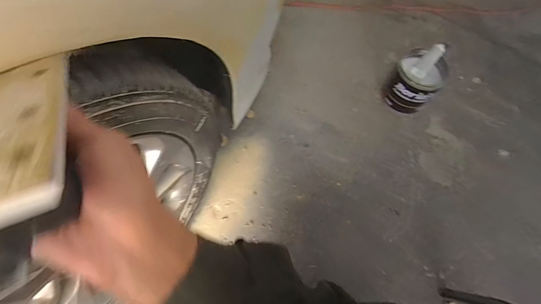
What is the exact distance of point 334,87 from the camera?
97.8 centimetres

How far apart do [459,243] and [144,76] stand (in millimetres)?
886

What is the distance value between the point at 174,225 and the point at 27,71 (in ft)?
0.487

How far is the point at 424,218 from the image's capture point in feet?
2.824

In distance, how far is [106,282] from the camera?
17.7cm

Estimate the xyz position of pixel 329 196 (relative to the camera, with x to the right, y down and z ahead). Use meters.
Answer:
(0.171, 0.130, 0.875)

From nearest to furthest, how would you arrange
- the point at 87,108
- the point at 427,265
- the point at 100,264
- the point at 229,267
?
the point at 100,264 < the point at 229,267 < the point at 87,108 < the point at 427,265

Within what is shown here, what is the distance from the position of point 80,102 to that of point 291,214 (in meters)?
0.645

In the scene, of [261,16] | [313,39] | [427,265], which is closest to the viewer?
[261,16]

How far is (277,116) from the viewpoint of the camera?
97.2cm

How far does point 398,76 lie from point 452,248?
513mm

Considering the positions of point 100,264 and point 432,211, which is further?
point 432,211

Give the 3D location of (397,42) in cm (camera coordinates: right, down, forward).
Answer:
(46.1, -39.9, 110.0)

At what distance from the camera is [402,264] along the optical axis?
2.684 ft

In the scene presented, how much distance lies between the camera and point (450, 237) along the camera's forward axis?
2.755 ft

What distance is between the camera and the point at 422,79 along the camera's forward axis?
2.952ft

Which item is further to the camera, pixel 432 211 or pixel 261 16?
pixel 432 211

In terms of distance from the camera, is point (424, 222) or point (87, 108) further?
point (424, 222)

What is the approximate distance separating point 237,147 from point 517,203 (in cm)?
93.6

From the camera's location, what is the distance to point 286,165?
91.6 cm

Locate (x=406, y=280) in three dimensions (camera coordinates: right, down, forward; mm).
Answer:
(361, 341, 803)

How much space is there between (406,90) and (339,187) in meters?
0.361

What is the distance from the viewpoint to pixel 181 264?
19.4 centimetres
